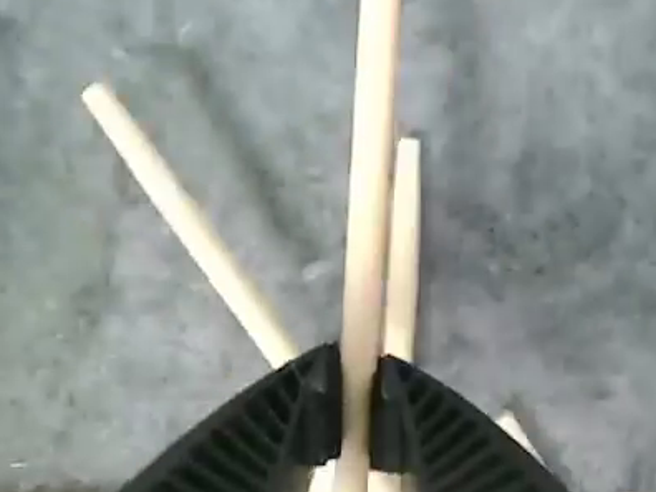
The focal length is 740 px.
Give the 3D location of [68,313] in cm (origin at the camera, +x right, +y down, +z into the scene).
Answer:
(-5.2, 1.4, 15.7)

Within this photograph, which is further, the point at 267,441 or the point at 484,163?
the point at 484,163

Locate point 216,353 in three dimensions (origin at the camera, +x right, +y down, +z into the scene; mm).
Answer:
(-22, 22, 154)

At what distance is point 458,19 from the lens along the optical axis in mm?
134

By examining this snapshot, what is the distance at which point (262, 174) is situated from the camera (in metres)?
0.15

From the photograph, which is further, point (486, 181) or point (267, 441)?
point (486, 181)

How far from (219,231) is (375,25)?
53 mm

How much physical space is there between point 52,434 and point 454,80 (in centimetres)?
10.9

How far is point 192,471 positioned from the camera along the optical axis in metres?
0.10

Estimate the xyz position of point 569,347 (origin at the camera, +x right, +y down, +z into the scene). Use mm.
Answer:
(47, 20, 142)

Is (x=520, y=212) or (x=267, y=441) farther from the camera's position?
(x=520, y=212)

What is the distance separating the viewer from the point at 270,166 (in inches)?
5.71

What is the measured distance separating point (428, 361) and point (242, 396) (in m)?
0.05

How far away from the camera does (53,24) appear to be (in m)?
0.15

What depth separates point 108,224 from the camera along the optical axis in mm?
152

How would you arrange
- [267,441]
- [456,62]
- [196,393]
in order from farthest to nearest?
1. [196,393]
2. [456,62]
3. [267,441]

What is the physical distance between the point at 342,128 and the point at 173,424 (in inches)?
2.76

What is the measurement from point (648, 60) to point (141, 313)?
0.11m

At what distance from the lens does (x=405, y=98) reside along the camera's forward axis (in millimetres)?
139

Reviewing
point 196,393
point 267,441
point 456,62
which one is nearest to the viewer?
point 267,441

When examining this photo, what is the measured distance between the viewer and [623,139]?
0.437 ft

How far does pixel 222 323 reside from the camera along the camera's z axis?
15.2 cm

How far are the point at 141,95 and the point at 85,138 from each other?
1.4 cm
